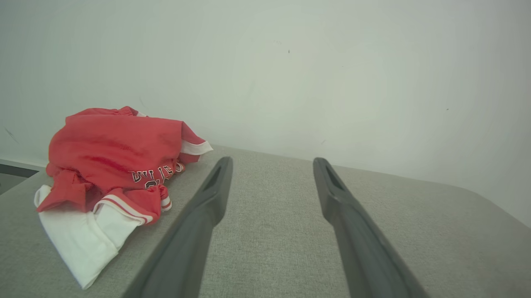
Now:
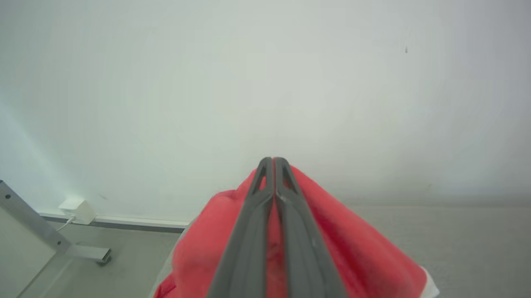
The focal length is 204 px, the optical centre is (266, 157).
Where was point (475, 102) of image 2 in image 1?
[339, 94]
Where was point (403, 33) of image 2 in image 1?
[296, 37]
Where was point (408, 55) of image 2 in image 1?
[299, 52]
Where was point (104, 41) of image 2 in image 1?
out of view
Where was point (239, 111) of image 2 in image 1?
[183, 64]
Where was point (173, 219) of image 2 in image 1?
hidden
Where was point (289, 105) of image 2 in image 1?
[221, 68]
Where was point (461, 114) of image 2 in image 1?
[332, 101]
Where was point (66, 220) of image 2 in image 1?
out of view
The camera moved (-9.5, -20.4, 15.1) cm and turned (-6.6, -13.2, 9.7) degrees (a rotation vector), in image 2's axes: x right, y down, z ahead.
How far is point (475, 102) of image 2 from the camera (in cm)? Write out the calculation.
Match in image 1: (339, 94)
Lens distortion: too large to triangulate
Estimated depth ≈ 38.9 cm
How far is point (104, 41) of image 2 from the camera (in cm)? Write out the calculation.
Match in image 1: out of view, so can't triangulate
Estimated depth ≈ 39.2 cm
